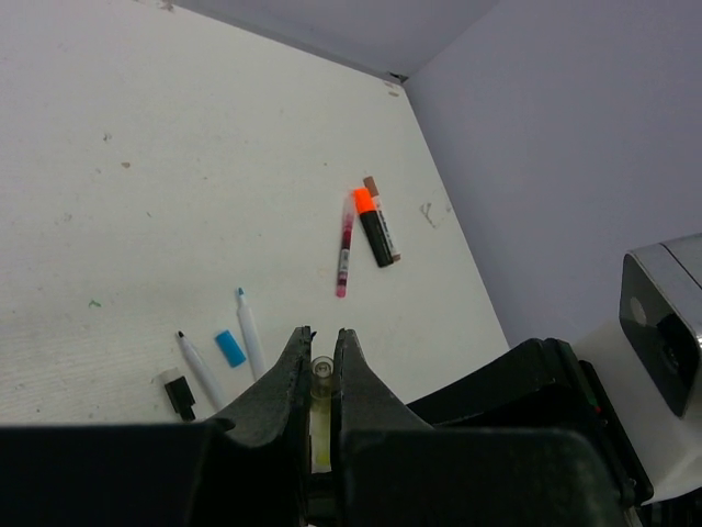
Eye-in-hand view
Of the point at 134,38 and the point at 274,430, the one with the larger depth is the point at 134,38.
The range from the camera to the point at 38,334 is 27.5 centimeters.
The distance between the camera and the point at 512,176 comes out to 72.7 centimeters.
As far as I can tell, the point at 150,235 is 35.2 centimeters from the camera.
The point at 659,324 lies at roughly 12.5 centimeters from the camera.
